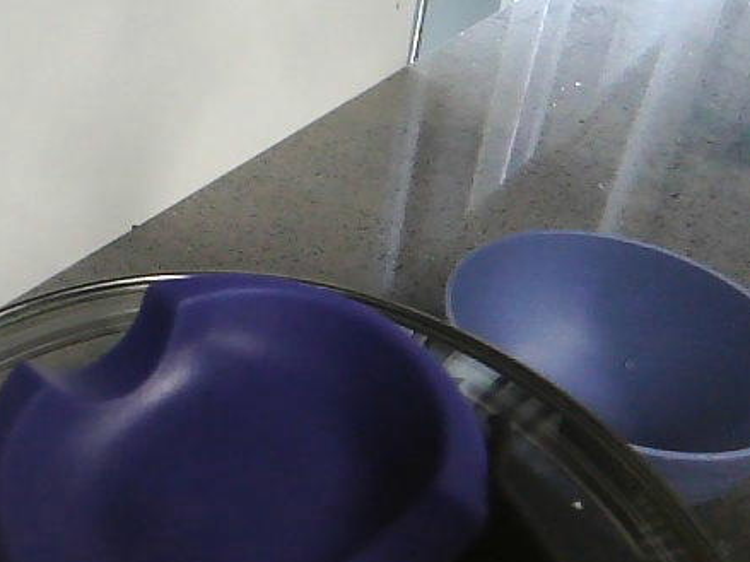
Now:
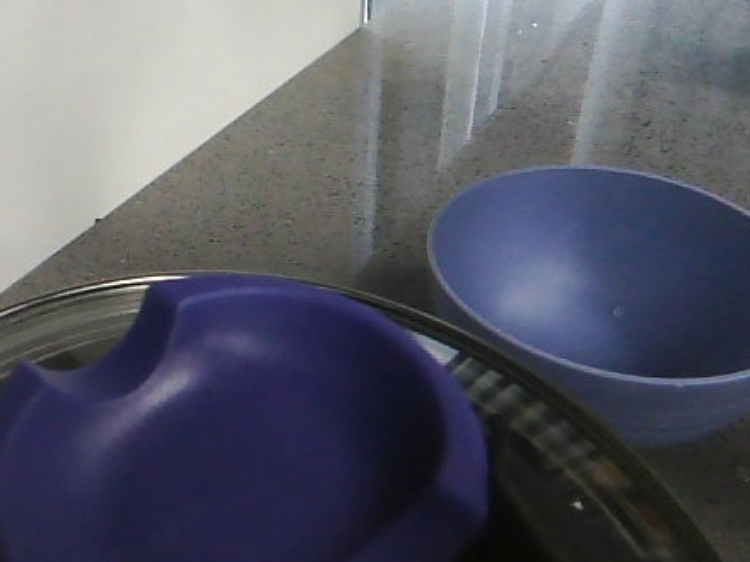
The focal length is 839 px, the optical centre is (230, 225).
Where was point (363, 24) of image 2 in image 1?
[409, 64]
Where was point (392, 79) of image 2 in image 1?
[431, 121]
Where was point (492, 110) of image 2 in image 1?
[526, 164]
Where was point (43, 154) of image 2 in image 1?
[93, 160]
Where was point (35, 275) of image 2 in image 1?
[70, 273]
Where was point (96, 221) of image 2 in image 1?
[133, 227]
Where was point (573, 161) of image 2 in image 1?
[598, 225]
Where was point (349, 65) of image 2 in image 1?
[392, 103]
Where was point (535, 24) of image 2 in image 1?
[578, 83]
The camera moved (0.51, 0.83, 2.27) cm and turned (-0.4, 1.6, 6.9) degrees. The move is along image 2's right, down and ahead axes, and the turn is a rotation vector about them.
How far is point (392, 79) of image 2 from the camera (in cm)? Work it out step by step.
Same point in image 1: (431, 121)
Lens distortion: small
Without the rotation = (431, 121) rotated by (0.4, -1.6, -6.9) degrees = (392, 94)
Shift in y = 94 - 79 = 15 px
Pixels from centre = 94 - 225 = -131 px
Depth = (focal length * move down - pixels from centre * move ahead) / shift = (839 * 0.83 - (-131) * 2.27) / 15 = (696.37 - (-297.37)) / 15 = 993.74 / 15 = 66.2 cm
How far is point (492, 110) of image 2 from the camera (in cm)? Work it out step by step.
Same point in image 1: (526, 164)
Lens distortion: small
Without the rotation = (526, 164) rotated by (0.4, -1.6, -6.9) degrees = (490, 125)
Shift in y = 125 - 110 = 15 px
Pixels from centre = 125 - 225 = -100 px
Depth = (focal length * move down - pixels from centre * move ahead) / shift = (839 * 0.83 - (-100) * 2.27) / 15 = (696.37 - (-227)) / 15 = 923.37 / 15 = 61.6 cm
